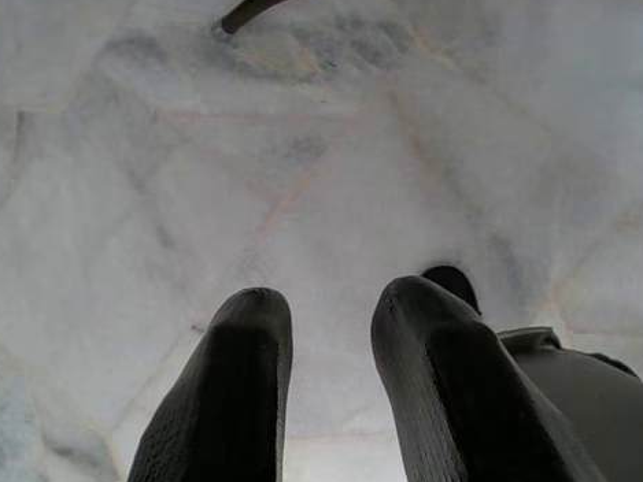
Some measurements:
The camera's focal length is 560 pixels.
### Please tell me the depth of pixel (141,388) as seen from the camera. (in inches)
About 28.0 in from the camera.

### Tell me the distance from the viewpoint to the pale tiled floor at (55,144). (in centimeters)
It's 74.4 cm away.

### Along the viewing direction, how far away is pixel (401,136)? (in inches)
Roughly 26.5 in.

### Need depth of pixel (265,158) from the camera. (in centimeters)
I'd say 69.4 cm.

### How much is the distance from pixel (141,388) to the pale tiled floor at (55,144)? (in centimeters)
I get 35.1 cm.

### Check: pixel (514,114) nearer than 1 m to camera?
Yes

